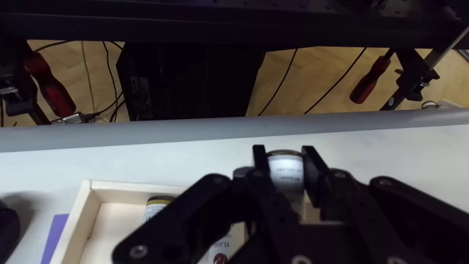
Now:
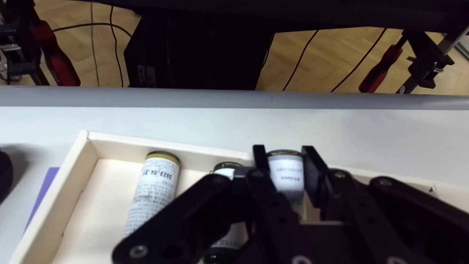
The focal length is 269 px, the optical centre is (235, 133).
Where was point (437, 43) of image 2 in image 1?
[424, 57]
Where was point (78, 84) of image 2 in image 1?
[73, 108]
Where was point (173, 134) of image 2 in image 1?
[172, 170]
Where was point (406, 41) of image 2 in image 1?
[394, 53]
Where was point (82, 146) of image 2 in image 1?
[86, 196]
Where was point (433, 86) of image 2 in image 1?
[420, 99]
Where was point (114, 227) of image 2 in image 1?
out of view
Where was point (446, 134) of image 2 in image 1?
[433, 151]
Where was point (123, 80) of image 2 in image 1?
[116, 86]
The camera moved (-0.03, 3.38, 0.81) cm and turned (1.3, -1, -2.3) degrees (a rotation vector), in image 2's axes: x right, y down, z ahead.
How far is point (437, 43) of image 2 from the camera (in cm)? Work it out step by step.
In image 1: (424, 57)
Lens distortion: small
With the camera's turn undone = (424, 57) rotated by (-1.3, 1, 2.3) degrees = (433, 70)
Disparity in y = 70 - 43 = 27 px
Pixels from centre = 70 - 133 = -63 px
Depth = (focal length * move down - pixels from centre * move ahead) / disparity = (269 * 3.38 - (-63) * 0.81) / 27 = (909.22 - (-51.03)) / 27 = 960.25 / 27 = 35.6 cm
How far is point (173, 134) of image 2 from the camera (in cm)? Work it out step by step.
In image 1: (172, 170)
Lens distortion: small
With the camera's turn undone = (172, 170) rotated by (-1.3, 1, 2.3) degrees = (175, 174)
Disparity in y = 174 - 134 = 40 px
Pixels from centre = 174 - 133 = 41 px
Depth = (focal length * move down - pixels from centre * move ahead) / disparity = (269 * 3.38 - 41 * 0.81) / 40 = (909.22 - 33.21) / 40 = 876.01 / 40 = 21.9 cm
